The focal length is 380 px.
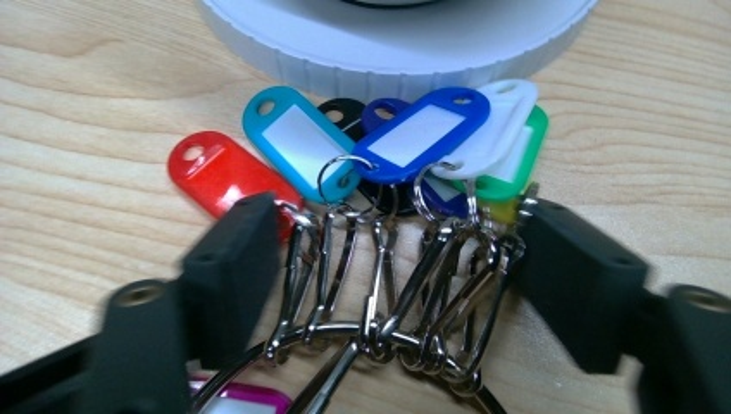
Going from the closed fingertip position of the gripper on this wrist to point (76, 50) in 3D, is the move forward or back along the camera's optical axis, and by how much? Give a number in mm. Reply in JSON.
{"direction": "forward", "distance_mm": 22}

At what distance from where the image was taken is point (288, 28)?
0.120m

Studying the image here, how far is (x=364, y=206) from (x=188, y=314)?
58 mm

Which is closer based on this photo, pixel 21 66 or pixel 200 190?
pixel 200 190

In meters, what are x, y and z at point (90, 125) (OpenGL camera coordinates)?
(-0.090, 0.027, -0.122)

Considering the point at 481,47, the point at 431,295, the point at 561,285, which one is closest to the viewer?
the point at 561,285

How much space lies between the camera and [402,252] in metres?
0.107

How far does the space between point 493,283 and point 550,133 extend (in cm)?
5.7

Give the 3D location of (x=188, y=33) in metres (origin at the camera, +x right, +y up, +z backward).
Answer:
(-0.065, 0.064, -0.137)

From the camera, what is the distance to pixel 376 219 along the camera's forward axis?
0.349ft

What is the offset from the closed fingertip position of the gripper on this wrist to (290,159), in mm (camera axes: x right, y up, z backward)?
(-31, 21, -1)

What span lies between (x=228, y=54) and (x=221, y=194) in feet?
0.187

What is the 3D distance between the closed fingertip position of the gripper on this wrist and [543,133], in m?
0.054

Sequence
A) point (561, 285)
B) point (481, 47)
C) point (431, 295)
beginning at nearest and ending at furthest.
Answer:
1. point (561, 285)
2. point (431, 295)
3. point (481, 47)

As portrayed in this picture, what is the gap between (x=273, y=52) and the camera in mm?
119

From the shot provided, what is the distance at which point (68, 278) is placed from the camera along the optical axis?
0.341ft

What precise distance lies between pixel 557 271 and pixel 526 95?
6.3 cm

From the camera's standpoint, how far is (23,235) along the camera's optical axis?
0.108m

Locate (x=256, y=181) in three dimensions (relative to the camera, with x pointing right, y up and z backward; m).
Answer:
(-0.032, 0.007, -0.111)

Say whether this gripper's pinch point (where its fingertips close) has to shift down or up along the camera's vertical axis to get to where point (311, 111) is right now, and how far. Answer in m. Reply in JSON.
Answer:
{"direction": "up", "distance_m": 0.037}

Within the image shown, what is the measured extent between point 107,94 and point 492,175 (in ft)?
0.423

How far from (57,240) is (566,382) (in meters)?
0.145

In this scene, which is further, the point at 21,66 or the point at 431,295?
the point at 21,66

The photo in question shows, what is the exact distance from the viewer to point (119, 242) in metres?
0.108

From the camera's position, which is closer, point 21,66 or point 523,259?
point 523,259

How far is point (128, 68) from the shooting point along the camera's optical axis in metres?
0.131

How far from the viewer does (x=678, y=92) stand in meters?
0.129
